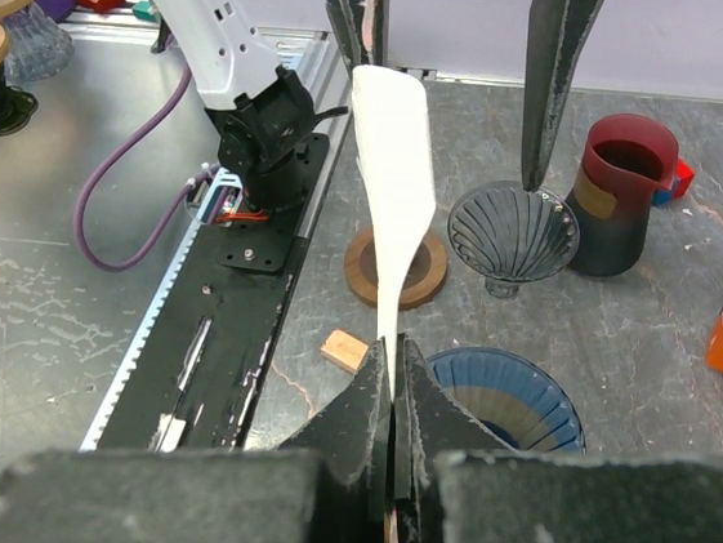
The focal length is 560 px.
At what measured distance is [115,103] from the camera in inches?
29.25

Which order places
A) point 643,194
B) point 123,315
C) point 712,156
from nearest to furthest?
point 643,194, point 123,315, point 712,156

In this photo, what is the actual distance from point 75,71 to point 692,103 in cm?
80.4

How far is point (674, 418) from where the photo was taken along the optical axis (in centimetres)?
43.6

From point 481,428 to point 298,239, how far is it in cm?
50.8

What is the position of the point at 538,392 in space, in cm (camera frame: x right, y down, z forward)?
(8.8, 6.0, 26.9)

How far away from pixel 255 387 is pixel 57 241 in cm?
28.9

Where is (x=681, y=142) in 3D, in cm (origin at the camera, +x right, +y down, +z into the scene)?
(36.7, -14.8, 61.5)

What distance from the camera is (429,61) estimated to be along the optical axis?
796 mm

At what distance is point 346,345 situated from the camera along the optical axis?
0.492 metres

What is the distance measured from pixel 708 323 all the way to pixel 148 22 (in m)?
0.833

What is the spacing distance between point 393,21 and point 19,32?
48.6 centimetres

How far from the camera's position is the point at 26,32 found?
29.98 inches

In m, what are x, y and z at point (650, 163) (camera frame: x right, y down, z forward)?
(0.244, -0.091, 0.455)

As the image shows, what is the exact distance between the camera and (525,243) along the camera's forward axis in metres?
0.504

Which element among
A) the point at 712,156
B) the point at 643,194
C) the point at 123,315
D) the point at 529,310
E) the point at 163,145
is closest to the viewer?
the point at 643,194

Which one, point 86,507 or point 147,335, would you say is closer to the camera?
point 86,507

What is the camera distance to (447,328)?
0.507 meters

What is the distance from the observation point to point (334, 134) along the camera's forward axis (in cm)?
67.2

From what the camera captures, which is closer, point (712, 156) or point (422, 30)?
point (712, 156)

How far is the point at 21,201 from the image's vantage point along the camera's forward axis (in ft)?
2.138

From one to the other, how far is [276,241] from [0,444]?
0.961 feet

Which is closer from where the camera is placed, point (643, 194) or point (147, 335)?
point (643, 194)
